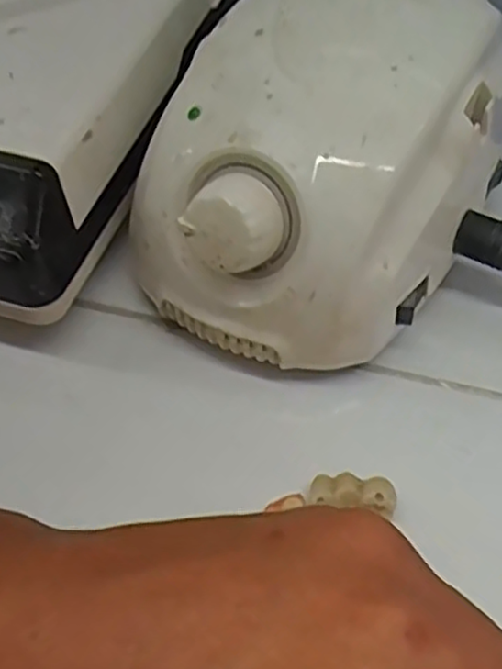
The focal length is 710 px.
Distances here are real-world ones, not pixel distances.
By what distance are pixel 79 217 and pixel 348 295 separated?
3.64 inches

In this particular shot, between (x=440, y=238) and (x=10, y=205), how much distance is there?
0.139 metres

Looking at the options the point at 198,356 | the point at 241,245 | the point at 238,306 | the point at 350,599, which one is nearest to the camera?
the point at 350,599

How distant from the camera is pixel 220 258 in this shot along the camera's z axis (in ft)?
0.697

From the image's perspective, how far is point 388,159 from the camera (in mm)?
213

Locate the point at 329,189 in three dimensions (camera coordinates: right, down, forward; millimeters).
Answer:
(23, -43, 211)

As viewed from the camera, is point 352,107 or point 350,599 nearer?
point 350,599

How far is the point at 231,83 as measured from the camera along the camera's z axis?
22.7 centimetres

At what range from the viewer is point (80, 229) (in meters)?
0.241

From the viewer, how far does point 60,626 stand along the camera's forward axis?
0.141m

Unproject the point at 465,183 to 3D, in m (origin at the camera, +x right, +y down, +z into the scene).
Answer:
(0.072, -0.051, 0.240)

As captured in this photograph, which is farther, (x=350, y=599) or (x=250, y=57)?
(x=250, y=57)

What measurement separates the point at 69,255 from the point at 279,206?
0.074m

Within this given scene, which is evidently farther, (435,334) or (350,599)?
(435,334)

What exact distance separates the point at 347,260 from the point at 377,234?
0.012m

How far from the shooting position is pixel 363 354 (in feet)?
0.785

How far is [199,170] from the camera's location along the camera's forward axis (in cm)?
22.4

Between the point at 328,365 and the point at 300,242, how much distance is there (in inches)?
1.84

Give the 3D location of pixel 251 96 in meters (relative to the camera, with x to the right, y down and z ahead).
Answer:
(0.000, -0.072, 0.221)

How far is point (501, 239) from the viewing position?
24.4 cm

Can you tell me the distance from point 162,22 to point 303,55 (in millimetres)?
71

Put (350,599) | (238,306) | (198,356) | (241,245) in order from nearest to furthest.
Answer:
(350,599)
(241,245)
(238,306)
(198,356)

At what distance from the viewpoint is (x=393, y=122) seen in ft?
0.707
